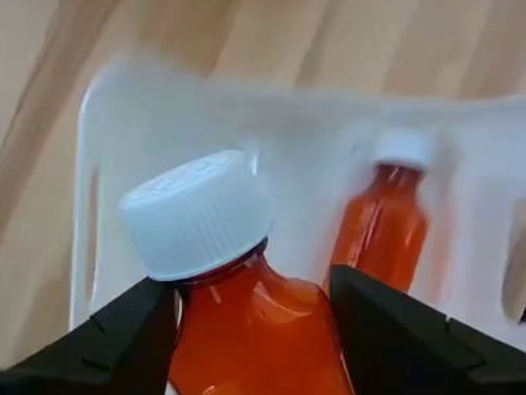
Compared with the red bottle located at [257, 340], does the white cap located at [195, 215] have more room between it and the photo's top edge?
[a] yes
[b] no
[b] no
After applying np.flipud to the image, which would appear lower, the red bottle located at [257, 340] or the white cap located at [195, 215]?
[a] the red bottle
[b] the white cap
[b] the white cap
